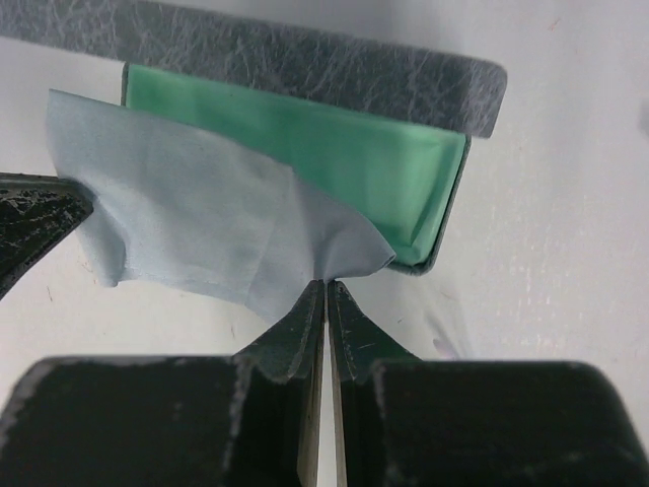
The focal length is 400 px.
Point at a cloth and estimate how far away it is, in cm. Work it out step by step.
Location: (193, 218)
Edge pixels: (90, 190), (387, 264)
Span in the image = √((387 − 90)² + (264 − 190)²) = 306 px
Physical span ≈ 10.6 cm
Distance = focal length × physical span / span in the image = 400 × 10.6 / 306 = 13.9 cm
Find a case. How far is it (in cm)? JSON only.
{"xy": [284, 56], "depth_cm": 9.9}
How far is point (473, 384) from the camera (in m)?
0.033
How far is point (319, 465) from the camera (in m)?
0.233
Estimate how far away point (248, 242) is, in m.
0.155
